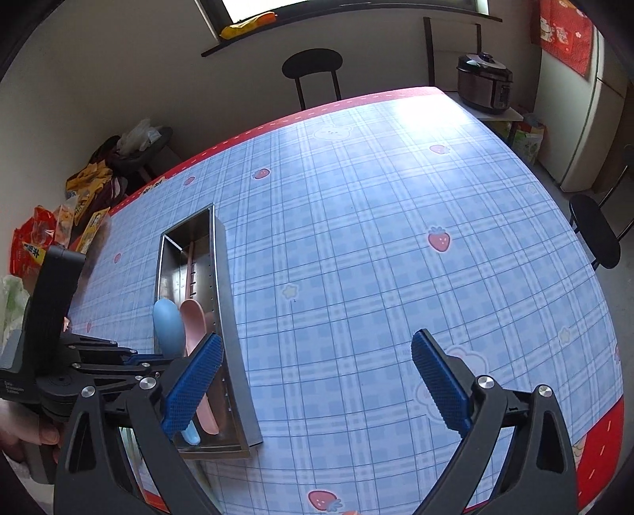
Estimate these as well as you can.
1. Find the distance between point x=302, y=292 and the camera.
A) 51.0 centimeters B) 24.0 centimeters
B
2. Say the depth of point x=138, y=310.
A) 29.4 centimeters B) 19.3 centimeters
A
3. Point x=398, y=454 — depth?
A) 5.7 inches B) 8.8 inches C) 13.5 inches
A
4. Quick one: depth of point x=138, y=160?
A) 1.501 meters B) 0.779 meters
B
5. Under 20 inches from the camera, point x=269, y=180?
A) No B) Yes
B
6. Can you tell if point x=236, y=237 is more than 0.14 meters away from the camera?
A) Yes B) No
A
